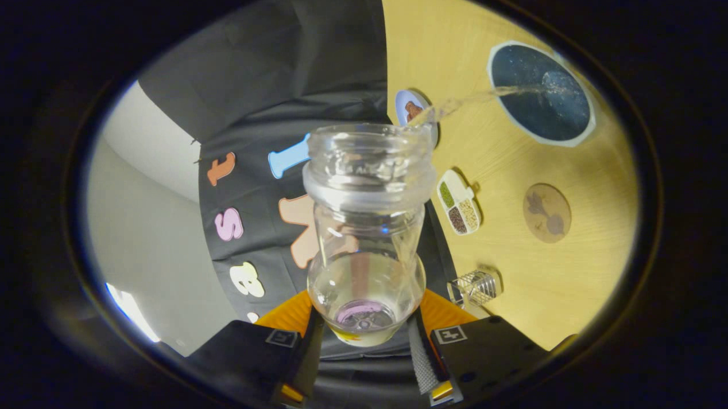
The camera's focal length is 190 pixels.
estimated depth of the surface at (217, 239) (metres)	0.90
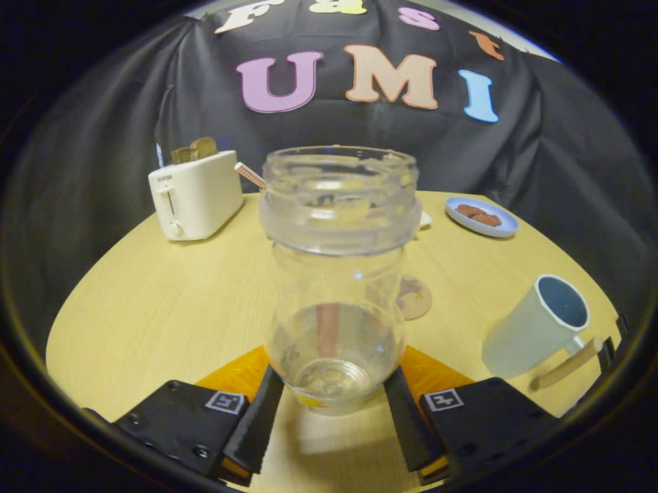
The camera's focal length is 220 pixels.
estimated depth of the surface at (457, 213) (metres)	0.44
